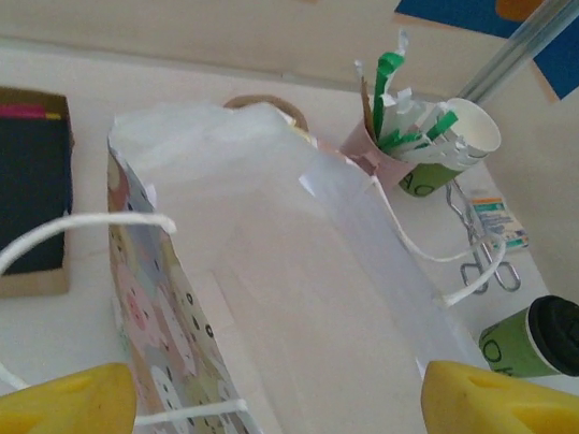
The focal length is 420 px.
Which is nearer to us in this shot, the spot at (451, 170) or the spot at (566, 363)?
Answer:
The spot at (566, 363).
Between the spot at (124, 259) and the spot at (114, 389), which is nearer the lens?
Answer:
The spot at (114, 389).
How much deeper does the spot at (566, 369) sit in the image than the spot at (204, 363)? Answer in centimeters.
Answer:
Roughly 26.4cm.
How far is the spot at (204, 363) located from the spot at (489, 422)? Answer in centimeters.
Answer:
Roughly 14.3cm.
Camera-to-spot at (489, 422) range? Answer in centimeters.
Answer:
Roughly 6.7cm.
